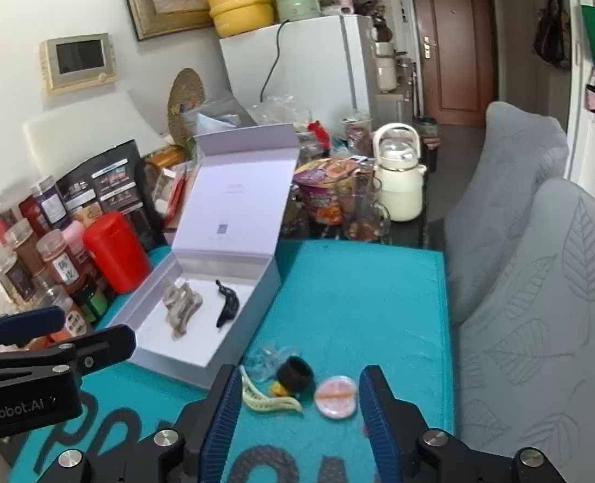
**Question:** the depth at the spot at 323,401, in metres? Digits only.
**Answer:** 0.360

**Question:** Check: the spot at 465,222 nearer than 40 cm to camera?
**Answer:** No

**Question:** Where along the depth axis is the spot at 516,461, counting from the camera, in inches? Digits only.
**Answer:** 2.3

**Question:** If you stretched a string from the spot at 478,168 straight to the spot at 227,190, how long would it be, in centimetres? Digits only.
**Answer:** 72.3

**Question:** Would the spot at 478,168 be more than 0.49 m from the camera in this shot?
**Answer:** Yes

